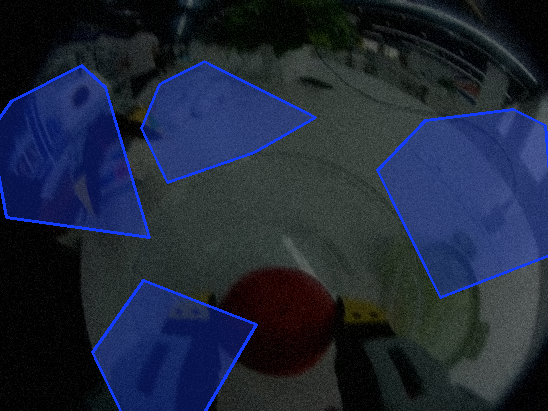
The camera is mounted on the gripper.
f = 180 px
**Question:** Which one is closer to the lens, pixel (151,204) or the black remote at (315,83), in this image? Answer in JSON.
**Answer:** {"value": "pixel (151,204)"}

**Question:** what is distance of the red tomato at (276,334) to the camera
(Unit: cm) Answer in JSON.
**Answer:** {"value_cm": 6.7}

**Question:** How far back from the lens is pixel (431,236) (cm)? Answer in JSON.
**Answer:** {"value_cm": 16.2}

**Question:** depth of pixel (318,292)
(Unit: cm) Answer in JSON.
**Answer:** {"value_cm": 8.5}

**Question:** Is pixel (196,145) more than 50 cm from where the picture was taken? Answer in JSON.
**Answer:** {"value": false}

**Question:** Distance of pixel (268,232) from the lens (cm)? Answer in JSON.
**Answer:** {"value_cm": 16.2}

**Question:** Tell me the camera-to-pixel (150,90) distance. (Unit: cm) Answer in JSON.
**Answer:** {"value_cm": 59.0}

